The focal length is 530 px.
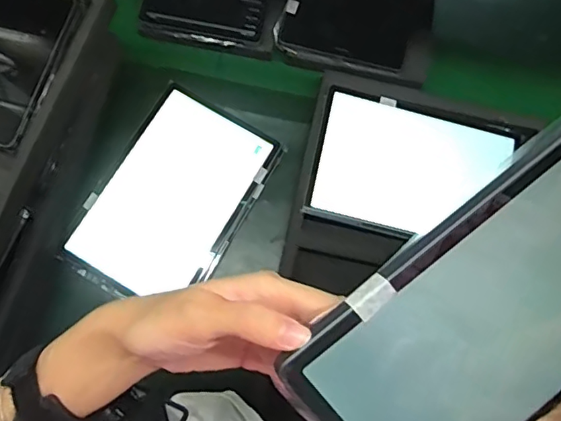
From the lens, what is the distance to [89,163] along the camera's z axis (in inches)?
24.79

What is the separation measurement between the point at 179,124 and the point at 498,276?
1.356 feet

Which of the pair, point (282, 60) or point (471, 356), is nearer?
point (471, 356)

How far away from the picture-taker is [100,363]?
30.0cm

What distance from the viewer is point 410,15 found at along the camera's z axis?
0.72m

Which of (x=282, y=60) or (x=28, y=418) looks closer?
(x=28, y=418)

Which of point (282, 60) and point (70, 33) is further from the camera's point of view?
point (282, 60)

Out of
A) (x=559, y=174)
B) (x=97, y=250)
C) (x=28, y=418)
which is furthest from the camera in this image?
(x=97, y=250)

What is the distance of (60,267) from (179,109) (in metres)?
0.24

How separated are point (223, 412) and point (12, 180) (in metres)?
0.28

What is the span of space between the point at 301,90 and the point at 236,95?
8.6cm

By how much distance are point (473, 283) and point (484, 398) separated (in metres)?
0.12

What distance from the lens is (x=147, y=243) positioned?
64.2 cm

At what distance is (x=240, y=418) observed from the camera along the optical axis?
51.7 cm

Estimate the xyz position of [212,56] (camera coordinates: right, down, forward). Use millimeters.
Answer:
(-92, -207, 698)

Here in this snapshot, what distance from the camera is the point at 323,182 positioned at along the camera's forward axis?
63.2cm

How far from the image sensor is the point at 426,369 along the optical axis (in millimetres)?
617

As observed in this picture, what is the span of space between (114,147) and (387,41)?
1.266 ft

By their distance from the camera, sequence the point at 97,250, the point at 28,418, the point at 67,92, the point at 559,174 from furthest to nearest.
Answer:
1. the point at 97,250
2. the point at 559,174
3. the point at 67,92
4. the point at 28,418

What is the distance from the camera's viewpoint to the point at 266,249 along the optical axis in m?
0.66

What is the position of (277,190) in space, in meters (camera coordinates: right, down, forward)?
(-0.004, -0.027, 0.681)

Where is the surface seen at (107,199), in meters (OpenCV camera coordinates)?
(-0.211, -0.014, 0.640)

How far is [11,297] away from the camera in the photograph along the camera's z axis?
519 millimetres
